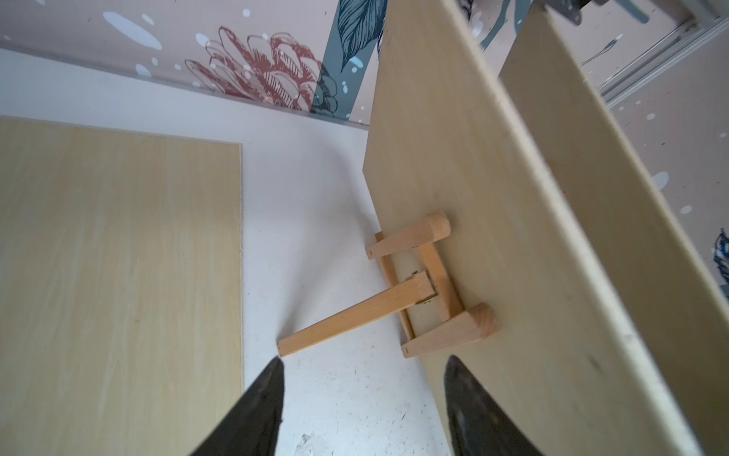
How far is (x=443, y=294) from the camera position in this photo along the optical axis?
0.680 feet

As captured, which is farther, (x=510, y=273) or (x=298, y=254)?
(x=298, y=254)

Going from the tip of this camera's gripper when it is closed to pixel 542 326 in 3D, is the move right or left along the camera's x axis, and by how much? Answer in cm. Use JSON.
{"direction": "right", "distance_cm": 9.3}

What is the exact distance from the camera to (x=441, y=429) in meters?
0.377

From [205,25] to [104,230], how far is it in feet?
1.018

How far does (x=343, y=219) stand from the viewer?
45.1 centimetres

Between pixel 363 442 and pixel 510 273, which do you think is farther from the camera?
pixel 363 442

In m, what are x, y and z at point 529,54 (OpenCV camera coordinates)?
(0.213, -0.201, 0.326)

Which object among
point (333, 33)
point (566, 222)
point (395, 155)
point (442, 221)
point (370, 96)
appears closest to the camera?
point (566, 222)

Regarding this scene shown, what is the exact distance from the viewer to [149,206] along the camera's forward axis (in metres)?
0.336

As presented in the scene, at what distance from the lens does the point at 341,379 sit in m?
0.350

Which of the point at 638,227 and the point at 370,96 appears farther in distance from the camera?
the point at 370,96

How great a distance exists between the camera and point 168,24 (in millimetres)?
380

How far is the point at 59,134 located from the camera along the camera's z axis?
12.88 inches

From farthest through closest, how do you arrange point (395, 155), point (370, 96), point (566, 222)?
point (370, 96) → point (395, 155) → point (566, 222)

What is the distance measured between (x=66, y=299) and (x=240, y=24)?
0.404m

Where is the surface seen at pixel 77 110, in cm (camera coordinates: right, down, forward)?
(-38.9, -14.3, 34.8)

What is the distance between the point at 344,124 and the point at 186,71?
0.295 m

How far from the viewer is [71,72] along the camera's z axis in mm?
365

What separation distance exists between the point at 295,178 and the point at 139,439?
1.146ft

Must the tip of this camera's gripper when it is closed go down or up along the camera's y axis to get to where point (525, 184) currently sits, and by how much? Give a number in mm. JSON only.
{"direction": "up", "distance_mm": 68}

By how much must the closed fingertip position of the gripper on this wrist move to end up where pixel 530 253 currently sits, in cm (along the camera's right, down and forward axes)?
(8.4, -3.6, 3.3)

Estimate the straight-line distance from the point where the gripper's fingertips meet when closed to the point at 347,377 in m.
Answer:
0.299

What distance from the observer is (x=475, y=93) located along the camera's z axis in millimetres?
141

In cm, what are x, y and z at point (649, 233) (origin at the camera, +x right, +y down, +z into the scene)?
(23.3, 0.8, 20.8)
